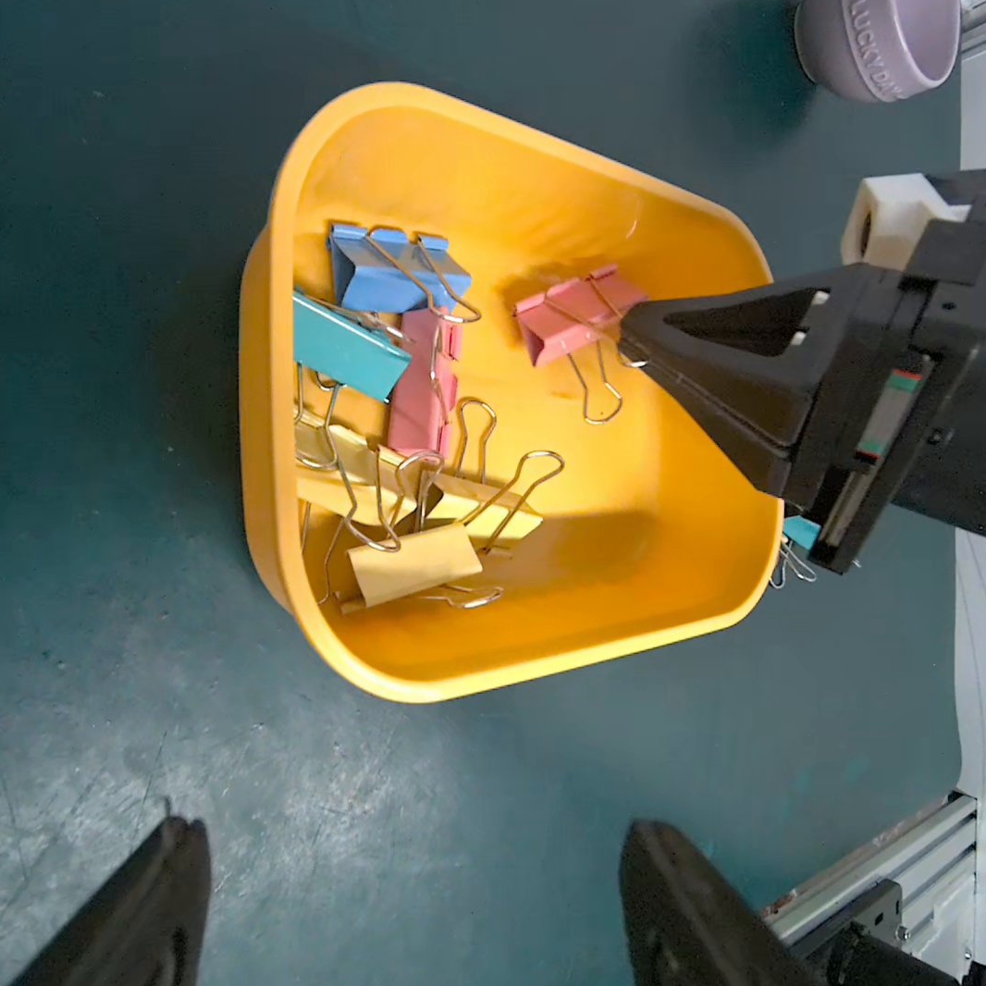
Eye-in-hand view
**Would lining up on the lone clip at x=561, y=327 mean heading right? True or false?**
True

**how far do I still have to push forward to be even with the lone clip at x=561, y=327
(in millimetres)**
202 mm

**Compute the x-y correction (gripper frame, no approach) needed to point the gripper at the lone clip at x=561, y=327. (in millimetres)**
60 mm to the right, 33 mm up

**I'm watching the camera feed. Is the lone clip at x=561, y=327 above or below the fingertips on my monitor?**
Above

